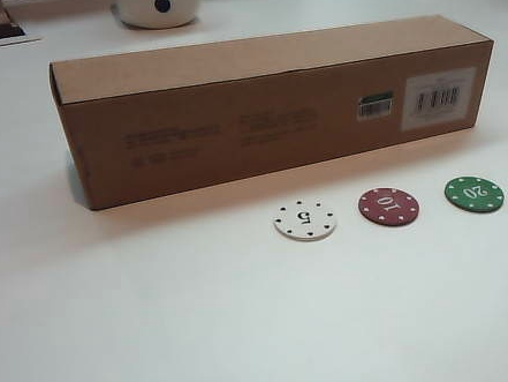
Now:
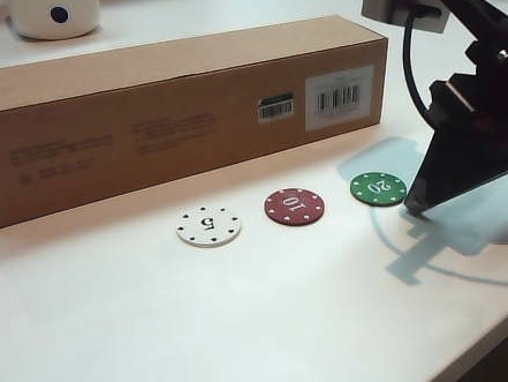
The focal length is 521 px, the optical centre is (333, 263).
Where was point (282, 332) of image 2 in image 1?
[378, 333]
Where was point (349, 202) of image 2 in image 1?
[444, 206]
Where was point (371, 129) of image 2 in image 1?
[466, 132]
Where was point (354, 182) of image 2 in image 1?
[449, 186]
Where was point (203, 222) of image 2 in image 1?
[299, 215]
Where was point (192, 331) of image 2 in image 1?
[290, 323]
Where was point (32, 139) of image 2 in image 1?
[148, 124]
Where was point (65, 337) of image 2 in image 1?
[170, 317]
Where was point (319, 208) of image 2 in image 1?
[414, 209]
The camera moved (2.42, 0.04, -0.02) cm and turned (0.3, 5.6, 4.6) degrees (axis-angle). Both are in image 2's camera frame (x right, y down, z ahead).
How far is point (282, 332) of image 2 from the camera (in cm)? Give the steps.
Same point in image 1: (378, 333)
Lens distortion: small
Without the rotation = (378, 333) rotated by (-0.3, -5.6, -4.6) degrees = (333, 334)
Disparity in x = 333 − 282 = 51 px
Pixels from centre = 333 − 333 = 0 px
Depth = (focal length × move right − pixels from centre × move ahead) ÷ disparity = (521 × 2.42 − 0 × (-0.02)) ÷ 51 = (1260.82 − 0) ÷ 51 = 1260.82 ÷ 51 = 24.7 cm
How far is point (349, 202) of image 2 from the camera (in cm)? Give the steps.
Same point in image 1: (444, 206)
Lens distortion: small
Without the rotation = (444, 206) rotated by (-0.3, -5.6, -4.6) degrees = (387, 203)
Disparity in x = 387 − 349 = 38 px
Pixels from centre = 387 − 333 = 54 px
Depth = (focal length × move right − pixels from centre × move ahead) ÷ disparity = (521 × 2.42 − 54 × (-0.02)) ÷ 38 = (1260.82 − (-1.08)) ÷ 38 = 1261.9 ÷ 38 = 33.2 cm
